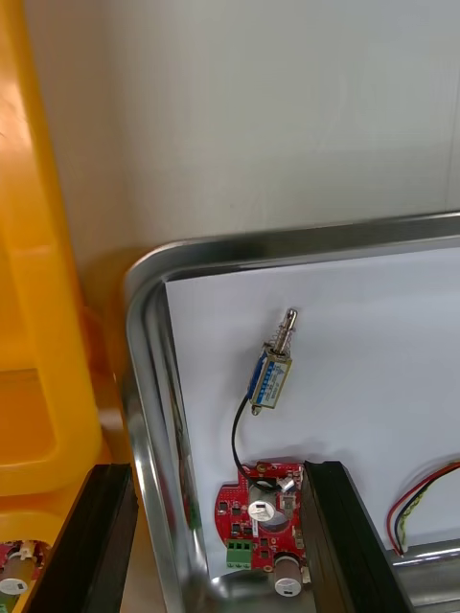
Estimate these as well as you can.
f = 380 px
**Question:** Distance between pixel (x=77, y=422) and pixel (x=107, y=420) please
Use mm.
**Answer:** 79 millimetres.

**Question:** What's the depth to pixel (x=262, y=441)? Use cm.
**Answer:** 22.1 centimetres.

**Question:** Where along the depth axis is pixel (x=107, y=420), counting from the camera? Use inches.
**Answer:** 8.1 inches.

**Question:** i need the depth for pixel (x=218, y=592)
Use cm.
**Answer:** 24.7 centimetres.

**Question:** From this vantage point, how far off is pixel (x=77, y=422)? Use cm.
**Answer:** 13.2 centimetres.

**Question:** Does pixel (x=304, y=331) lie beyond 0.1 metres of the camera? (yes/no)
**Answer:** Yes.

